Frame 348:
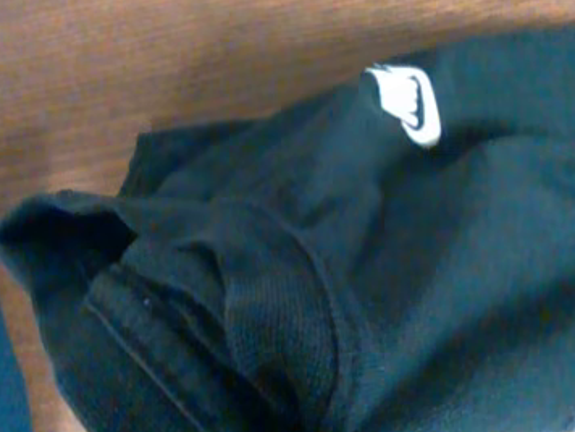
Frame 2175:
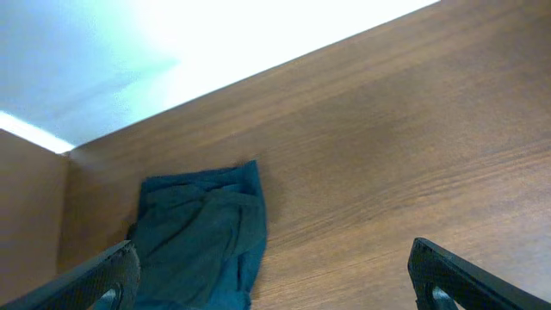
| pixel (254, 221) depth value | 49.9 cm |
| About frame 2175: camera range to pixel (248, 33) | 59.8 cm |
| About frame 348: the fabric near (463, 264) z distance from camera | 17.7 cm |
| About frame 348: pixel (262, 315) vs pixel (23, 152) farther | pixel (23, 152) |
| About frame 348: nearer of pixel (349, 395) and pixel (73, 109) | pixel (349, 395) |
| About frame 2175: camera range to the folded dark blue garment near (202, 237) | 46.7 cm |
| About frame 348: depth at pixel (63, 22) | 24.7 cm |
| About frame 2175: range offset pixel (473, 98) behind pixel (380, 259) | 7.2 cm |
